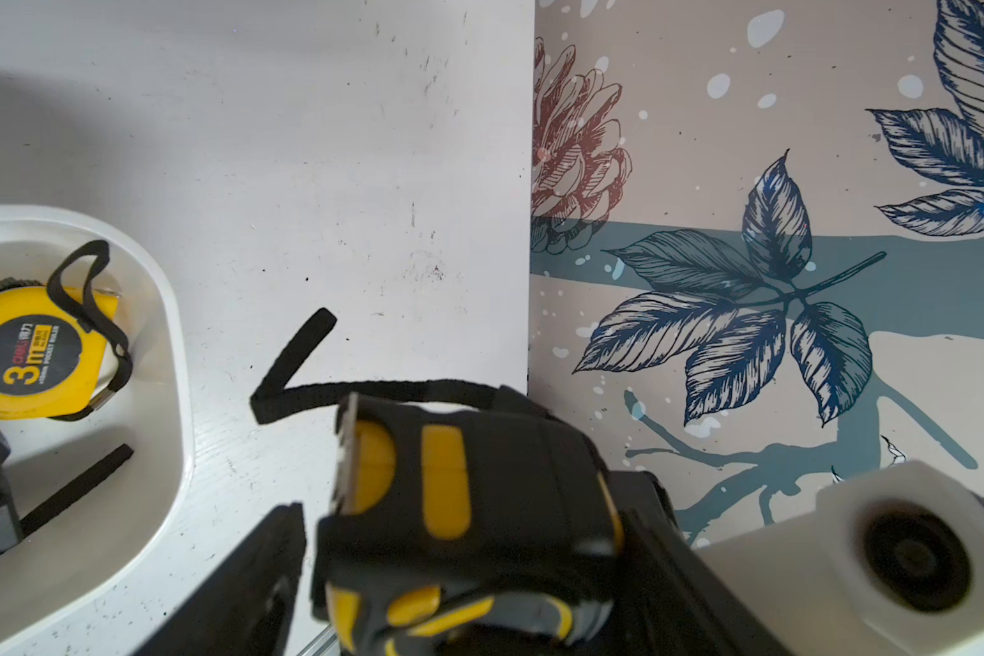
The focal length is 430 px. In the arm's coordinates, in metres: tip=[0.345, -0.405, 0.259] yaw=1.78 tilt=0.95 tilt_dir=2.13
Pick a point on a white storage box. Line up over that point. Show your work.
White storage box: at (7, 244)
Going straight down, the gripper lands at: (157, 346)
Error right in the image ~ -0.037 m
Error up in the image ~ 0.045 m
Image right, in the arm's axes = (cos(yaw), sin(yaw)) = (cos(1.78), sin(1.78)) = (-0.208, 0.978)
Image up, in the arm's axes = (-sin(yaw), cos(yaw)) = (-0.978, -0.208)
Move = error right * image right + error up * image up = -0.037 * (-0.208, 0.978) + 0.045 * (-0.978, -0.208) = (-0.036, -0.046) m
Target = tip + move = (0.345, -0.405) + (-0.036, -0.046) = (0.309, -0.451) m
Distance to move = sqrt((-0.036)**2 + (-0.046)**2) = 0.058 m
Lined up to begin with (within 0.02 m)? 0.058 >= 0.02, so no
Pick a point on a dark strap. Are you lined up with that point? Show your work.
Dark strap: at (88, 315)
Going straight down, the gripper lands at: (157, 346)
Error right in the image ~ -0.018 m
Error up in the image ~ 0.014 m
Image right, in the arm's axes = (cos(yaw), sin(yaw)) = (cos(1.78), sin(1.78)) = (-0.208, 0.978)
Image up, in the arm's axes = (-sin(yaw), cos(yaw)) = (-0.978, -0.208)
Move = error right * image right + error up * image up = -0.018 * (-0.208, 0.978) + 0.014 * (-0.978, -0.208) = (-0.010, -0.021) m
Target = tip + move = (0.345, -0.405) + (-0.010, -0.021) = (0.335, -0.426) m
Distance to move = sqrt((-0.010)**2 + (-0.021)**2) = 0.023 m
Lined up (within 0.02 m)? 0.023 >= 0.02, so no
